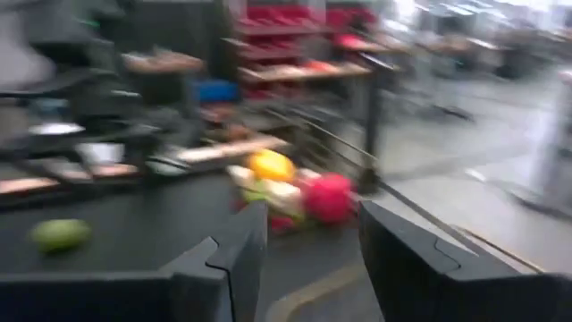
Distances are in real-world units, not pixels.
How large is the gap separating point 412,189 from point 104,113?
237.3 centimetres

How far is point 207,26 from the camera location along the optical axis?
3.732 meters

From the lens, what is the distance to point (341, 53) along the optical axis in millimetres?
4475

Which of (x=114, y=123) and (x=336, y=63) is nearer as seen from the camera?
(x=114, y=123)

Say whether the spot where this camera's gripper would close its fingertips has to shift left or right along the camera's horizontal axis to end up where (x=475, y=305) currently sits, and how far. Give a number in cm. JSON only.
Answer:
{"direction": "right", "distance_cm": 2.2}

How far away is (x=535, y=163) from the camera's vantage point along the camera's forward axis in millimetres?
2788

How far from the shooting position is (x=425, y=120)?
13.766 ft

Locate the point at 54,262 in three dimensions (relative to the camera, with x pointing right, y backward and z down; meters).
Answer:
(-0.364, -0.449, 0.156)

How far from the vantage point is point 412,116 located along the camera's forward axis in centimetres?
439.9

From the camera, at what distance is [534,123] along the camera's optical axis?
12.324ft

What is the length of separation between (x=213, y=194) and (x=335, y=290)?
34.2cm

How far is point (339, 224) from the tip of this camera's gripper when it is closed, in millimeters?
420

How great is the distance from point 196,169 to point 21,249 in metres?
0.347

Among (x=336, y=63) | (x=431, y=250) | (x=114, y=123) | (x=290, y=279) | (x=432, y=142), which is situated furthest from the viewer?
(x=336, y=63)

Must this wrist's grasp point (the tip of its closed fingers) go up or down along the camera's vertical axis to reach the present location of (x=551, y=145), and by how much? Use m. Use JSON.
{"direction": "up", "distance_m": 0.156}

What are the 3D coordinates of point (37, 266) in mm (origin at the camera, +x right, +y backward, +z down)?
(-384, -442, 159)

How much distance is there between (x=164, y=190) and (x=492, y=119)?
15.549 feet

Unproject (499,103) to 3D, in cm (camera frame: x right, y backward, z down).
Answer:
(331.4, -451.6, -92.5)

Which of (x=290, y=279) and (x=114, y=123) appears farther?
(x=114, y=123)

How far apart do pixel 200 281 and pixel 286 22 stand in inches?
184.33

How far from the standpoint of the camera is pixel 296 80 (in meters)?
4.148

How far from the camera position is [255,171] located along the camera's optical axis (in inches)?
23.41

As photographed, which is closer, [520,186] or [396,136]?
[520,186]

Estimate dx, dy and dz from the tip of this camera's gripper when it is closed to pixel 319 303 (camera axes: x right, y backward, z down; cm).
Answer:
(3.0, -25.8, 16.0)

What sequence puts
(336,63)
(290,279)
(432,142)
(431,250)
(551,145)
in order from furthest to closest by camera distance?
(336,63) → (432,142) → (551,145) → (290,279) → (431,250)

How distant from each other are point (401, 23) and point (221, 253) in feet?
16.949

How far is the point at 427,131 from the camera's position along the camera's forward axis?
12.385 ft
